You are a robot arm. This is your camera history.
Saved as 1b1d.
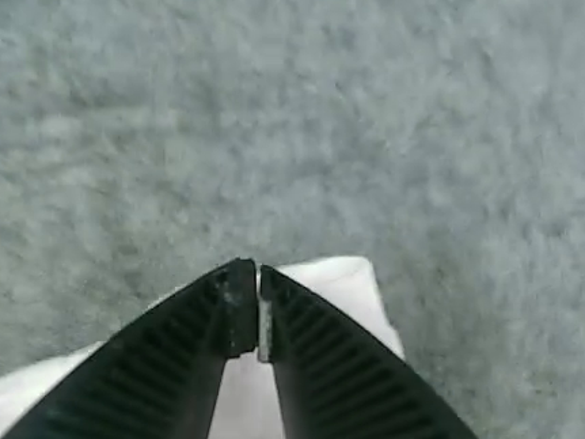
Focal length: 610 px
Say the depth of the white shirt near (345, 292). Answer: 5.9 inches
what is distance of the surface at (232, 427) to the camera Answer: 5.9 inches
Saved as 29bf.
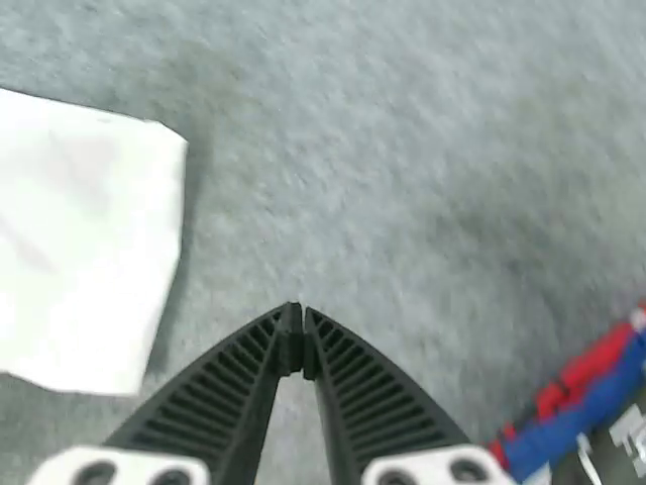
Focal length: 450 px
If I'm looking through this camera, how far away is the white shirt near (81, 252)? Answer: 9.8 inches
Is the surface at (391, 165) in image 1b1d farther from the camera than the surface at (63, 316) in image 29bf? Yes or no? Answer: No
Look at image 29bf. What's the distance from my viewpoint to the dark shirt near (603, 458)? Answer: 8.8 inches
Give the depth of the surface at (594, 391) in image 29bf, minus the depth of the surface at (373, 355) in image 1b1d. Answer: 5.9 inches
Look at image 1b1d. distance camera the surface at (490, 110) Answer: 6.5 inches
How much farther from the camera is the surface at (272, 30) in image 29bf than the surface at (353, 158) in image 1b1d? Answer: 4.4 inches
